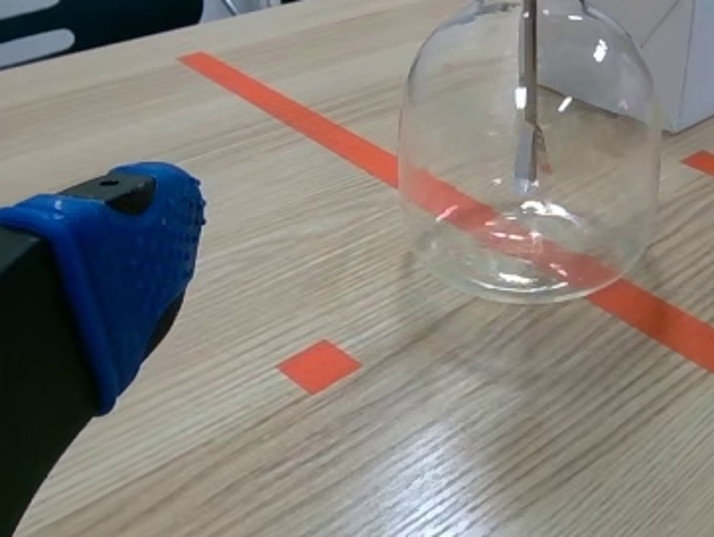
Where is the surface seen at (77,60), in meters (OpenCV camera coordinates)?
(-0.196, -0.148, 0.558)

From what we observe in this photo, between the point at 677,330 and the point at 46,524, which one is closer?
the point at 46,524

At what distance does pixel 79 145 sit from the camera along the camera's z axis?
0.439 meters

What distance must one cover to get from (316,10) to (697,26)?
1.133 feet

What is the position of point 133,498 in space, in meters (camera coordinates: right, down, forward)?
(-0.063, 0.065, 0.231)

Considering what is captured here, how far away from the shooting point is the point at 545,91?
234 mm

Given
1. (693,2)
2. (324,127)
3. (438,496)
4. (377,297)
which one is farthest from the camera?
(324,127)

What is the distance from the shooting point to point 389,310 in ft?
0.955

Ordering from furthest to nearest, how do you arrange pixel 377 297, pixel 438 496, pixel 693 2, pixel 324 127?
pixel 324 127 > pixel 693 2 > pixel 377 297 > pixel 438 496

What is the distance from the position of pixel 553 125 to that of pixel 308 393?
11.6 centimetres

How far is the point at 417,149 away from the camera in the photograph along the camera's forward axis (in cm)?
26.2

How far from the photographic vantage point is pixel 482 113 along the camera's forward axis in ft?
0.786

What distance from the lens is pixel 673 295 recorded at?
28.1 cm

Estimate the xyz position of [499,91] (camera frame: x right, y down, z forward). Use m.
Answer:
(0.045, -0.055, 0.237)

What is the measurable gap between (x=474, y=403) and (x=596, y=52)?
0.118 m

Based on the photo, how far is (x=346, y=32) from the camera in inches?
22.39

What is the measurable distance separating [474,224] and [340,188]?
12.9cm

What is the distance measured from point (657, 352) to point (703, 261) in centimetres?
6.1

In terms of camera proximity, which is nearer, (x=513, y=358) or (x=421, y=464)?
(x=421, y=464)

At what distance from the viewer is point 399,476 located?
0.745ft

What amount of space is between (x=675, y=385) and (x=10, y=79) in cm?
47.1

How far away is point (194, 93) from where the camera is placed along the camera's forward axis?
48.9 centimetres
